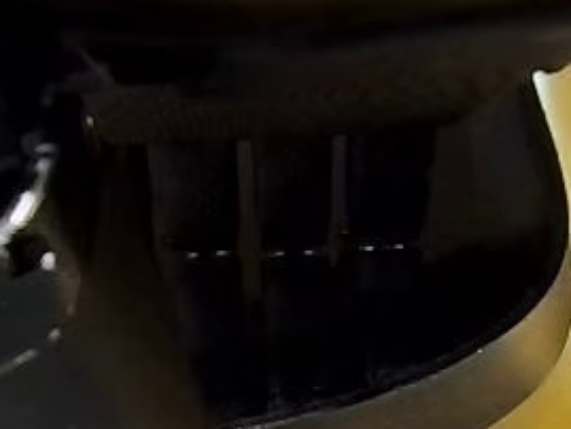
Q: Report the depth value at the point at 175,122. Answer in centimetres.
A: 7.2cm
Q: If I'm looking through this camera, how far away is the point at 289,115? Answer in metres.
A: 0.076m
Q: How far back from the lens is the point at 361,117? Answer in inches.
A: 3.1in
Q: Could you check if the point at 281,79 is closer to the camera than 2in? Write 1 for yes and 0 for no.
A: 0
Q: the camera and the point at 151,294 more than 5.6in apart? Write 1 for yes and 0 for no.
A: 0
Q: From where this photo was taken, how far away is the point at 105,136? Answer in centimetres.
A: 6.6cm
